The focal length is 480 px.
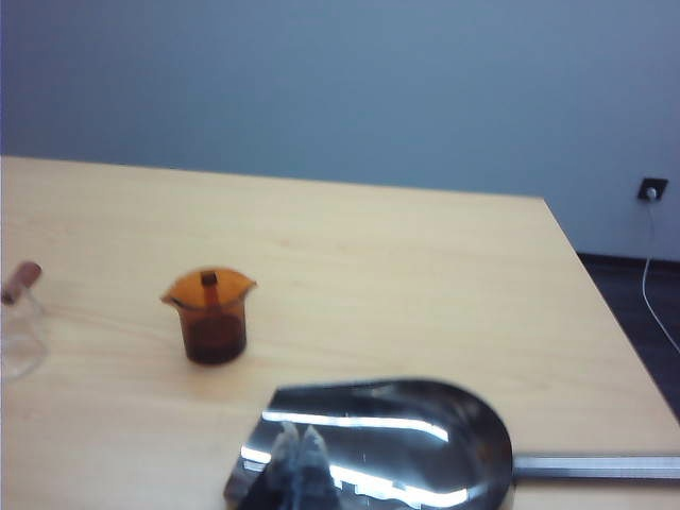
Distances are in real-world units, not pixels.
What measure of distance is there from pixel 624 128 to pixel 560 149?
0.219 metres

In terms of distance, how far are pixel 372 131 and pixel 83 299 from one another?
150.0cm

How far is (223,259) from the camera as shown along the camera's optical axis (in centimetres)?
52.8

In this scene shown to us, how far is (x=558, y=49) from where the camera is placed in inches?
63.80

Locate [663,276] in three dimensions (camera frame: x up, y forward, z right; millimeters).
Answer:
(-97, 2028, 1326)

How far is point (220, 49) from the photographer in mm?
1717

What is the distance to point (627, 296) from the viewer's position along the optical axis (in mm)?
1892

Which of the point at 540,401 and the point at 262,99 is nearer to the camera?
the point at 540,401

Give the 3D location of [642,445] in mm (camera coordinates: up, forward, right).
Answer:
(-137, 345, 211)

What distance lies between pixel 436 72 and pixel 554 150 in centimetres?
53.4

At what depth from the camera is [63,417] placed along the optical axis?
342mm

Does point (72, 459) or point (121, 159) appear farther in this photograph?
point (121, 159)

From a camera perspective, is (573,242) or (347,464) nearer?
(347,464)

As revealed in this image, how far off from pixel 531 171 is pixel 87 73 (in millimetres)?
1717

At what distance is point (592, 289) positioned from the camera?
515 mm

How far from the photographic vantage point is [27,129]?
6.491 ft

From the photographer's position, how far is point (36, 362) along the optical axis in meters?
0.385

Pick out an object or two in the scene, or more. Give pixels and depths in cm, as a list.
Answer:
- task cup (17, 324): 42.3 cm
